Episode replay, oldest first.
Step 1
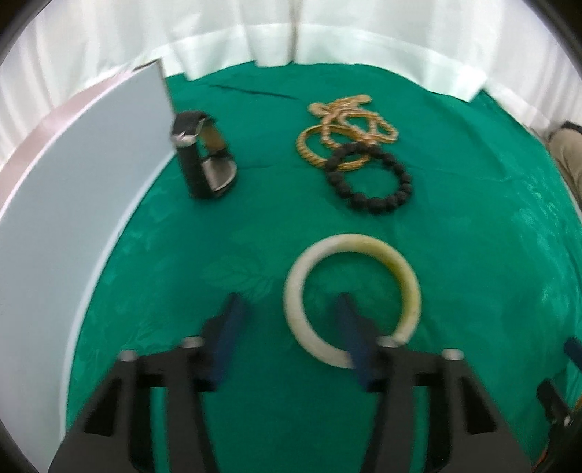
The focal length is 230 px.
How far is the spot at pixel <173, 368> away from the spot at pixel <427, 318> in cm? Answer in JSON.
{"estimate_cm": 13.2}
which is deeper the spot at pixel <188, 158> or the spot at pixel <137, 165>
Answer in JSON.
{"estimate": "spot at pixel <137, 165>"}
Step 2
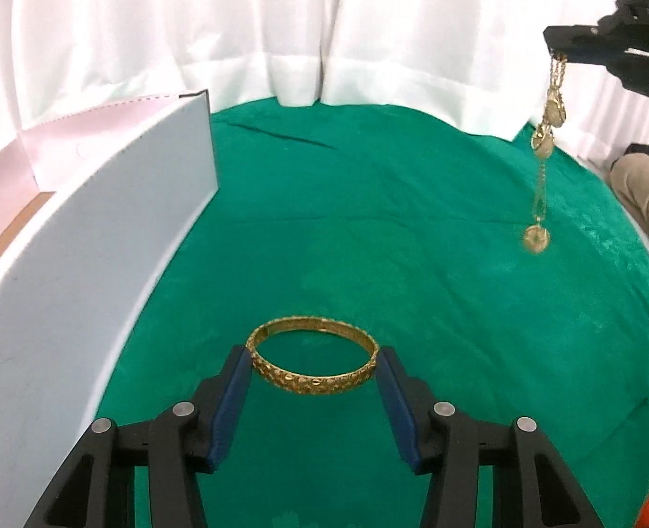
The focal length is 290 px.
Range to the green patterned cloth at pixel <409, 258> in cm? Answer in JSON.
{"estimate_cm": 21.0}
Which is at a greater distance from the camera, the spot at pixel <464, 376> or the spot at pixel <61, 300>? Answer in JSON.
{"estimate": "spot at pixel <464, 376>"}
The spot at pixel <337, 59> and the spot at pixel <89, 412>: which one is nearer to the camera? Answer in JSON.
{"estimate": "spot at pixel <89, 412>"}
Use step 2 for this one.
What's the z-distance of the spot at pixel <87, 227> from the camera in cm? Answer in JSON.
{"estimate_cm": 10.3}
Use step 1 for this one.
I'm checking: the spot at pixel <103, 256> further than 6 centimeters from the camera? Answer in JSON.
{"estimate": true}
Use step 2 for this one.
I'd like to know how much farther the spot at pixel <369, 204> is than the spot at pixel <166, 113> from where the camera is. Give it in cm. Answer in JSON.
{"estimate_cm": 10.6}
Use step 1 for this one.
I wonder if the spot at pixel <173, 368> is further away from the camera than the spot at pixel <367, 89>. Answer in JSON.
{"estimate": false}
